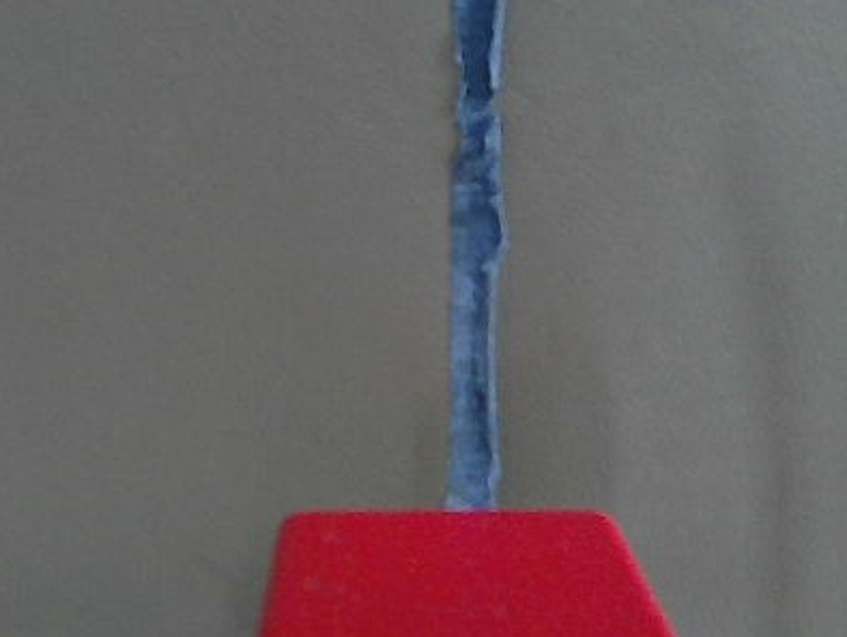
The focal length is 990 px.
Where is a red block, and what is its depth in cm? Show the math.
Location: (424, 623)
Edges: (263, 624), (667, 624)
Apparent size = 667 - 263 = 404 px
Real size ≈ 4.1 cm
Distance = focal length * real size / apparent size = 990 * 4.1 / 404 = 10.0 cm
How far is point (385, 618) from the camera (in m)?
0.102
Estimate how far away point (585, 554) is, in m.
0.115
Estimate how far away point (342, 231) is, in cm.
16.6
